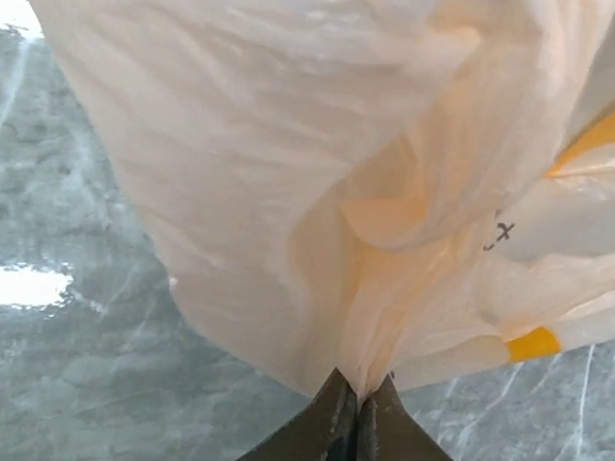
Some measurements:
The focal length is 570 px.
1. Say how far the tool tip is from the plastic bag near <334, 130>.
0.068 m
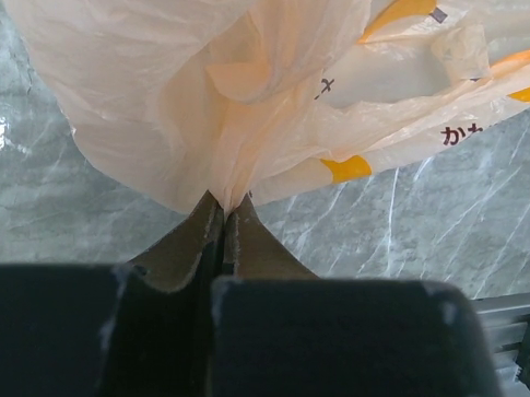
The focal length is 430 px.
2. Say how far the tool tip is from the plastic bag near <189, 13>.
0.062 m
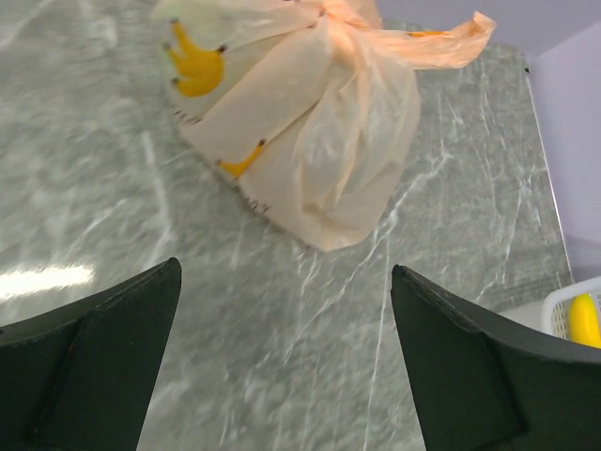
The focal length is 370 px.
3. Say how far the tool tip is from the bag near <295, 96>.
0.171 m
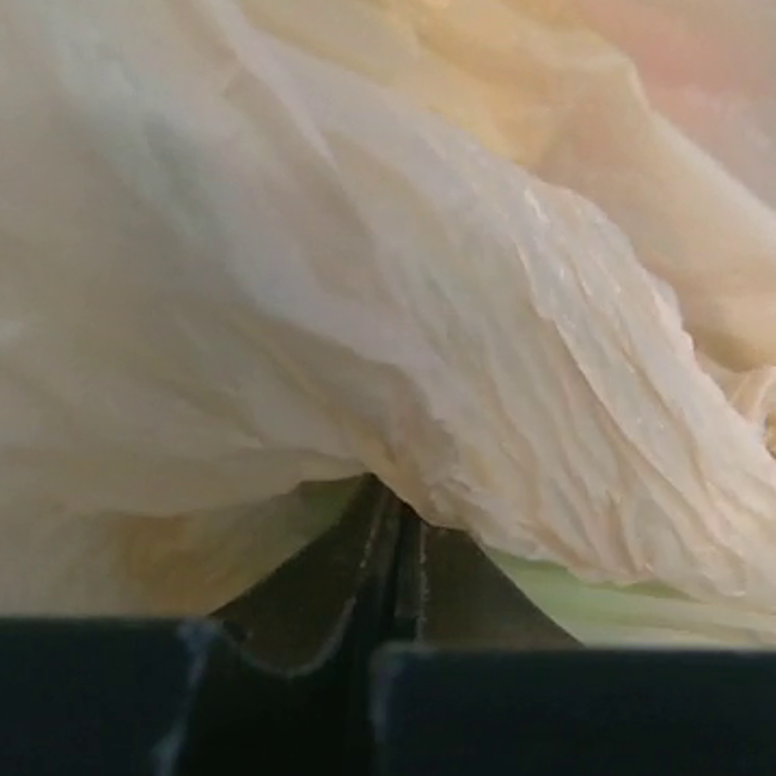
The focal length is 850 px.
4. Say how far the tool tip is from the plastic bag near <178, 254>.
0.054 m
